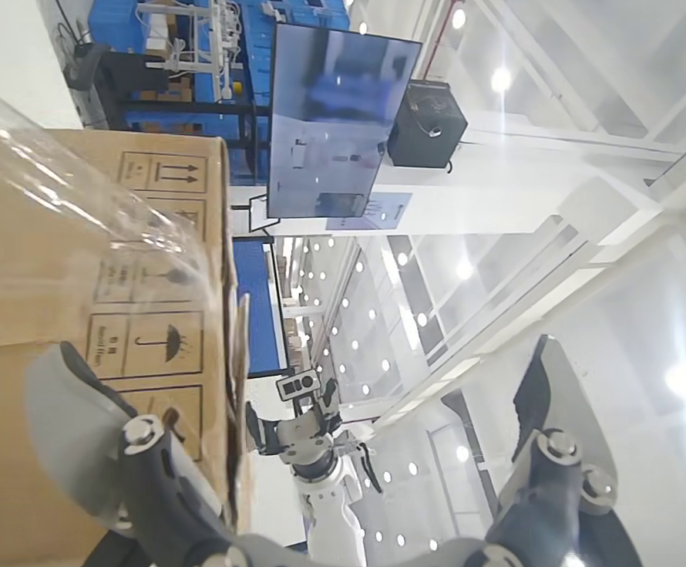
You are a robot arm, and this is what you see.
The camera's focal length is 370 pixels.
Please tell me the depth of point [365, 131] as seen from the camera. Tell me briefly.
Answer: Estimated at 2.6 meters.
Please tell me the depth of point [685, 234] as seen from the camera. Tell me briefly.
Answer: Estimated at 4.2 meters.
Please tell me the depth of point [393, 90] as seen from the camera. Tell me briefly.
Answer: Estimated at 2.3 meters.
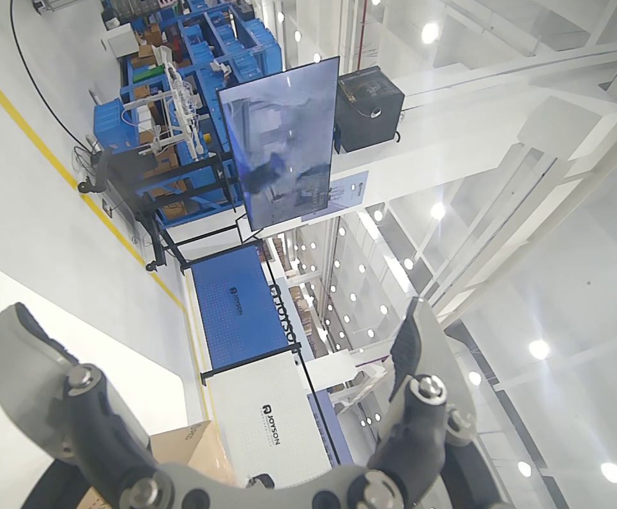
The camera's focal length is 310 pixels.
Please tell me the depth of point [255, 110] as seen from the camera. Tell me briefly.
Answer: Estimated at 2.1 meters.
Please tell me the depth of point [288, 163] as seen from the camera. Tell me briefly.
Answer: Estimated at 2.6 meters.
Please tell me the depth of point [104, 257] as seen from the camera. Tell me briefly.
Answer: Estimated at 1.9 meters.
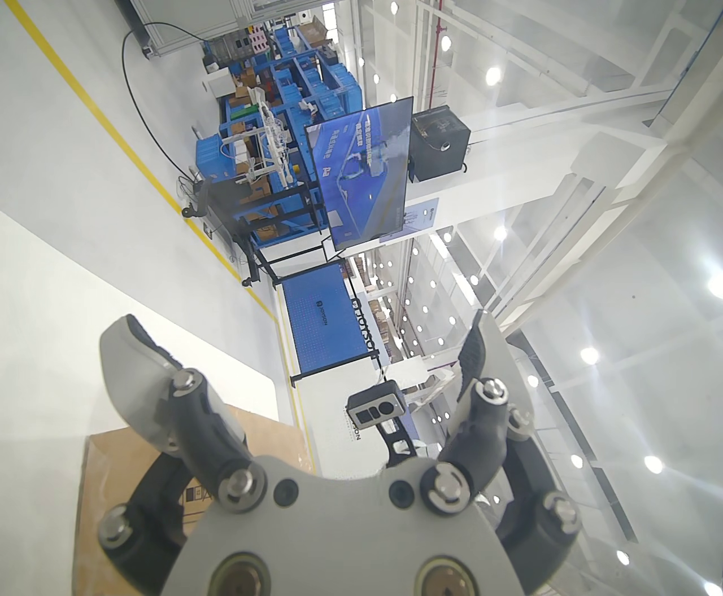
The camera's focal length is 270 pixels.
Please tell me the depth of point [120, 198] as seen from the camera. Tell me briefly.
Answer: Estimated at 1.4 meters.
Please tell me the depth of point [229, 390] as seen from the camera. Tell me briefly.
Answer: Estimated at 0.6 meters.
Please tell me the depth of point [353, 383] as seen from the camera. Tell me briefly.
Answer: Estimated at 3.3 meters.
